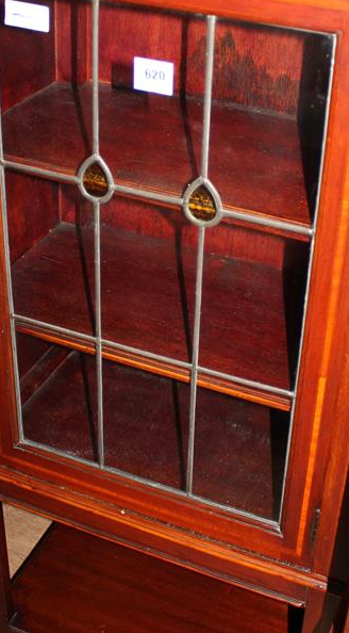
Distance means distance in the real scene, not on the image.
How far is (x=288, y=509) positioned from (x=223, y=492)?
0.10 m

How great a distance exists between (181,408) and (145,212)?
354mm

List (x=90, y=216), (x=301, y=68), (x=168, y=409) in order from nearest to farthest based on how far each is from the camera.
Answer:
1. (x=301, y=68)
2. (x=90, y=216)
3. (x=168, y=409)

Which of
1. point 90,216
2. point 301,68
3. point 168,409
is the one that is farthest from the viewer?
point 168,409

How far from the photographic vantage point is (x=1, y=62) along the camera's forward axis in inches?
36.8

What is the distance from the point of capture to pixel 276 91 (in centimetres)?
88

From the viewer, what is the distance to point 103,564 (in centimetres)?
156

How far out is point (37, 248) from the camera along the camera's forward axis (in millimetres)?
1115

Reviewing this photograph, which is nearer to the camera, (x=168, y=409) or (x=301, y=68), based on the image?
(x=301, y=68)

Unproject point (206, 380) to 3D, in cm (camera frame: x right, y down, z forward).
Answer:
(4, 8, 104)

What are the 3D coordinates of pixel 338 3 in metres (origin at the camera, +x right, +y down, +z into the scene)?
(0.14, -0.27, 0.72)

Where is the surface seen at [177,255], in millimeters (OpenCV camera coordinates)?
(3, -81, 1119)

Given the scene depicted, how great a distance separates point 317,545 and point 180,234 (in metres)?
0.40

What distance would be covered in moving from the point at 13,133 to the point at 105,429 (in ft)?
1.41

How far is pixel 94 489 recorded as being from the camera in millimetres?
1163

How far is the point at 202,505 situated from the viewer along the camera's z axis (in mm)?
1095

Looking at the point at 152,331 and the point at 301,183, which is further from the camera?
the point at 152,331

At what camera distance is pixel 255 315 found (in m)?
1.08

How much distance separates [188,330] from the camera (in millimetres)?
1077

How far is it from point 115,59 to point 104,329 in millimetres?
352

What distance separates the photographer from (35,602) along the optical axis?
1.48m

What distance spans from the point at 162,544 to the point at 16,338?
0.33m
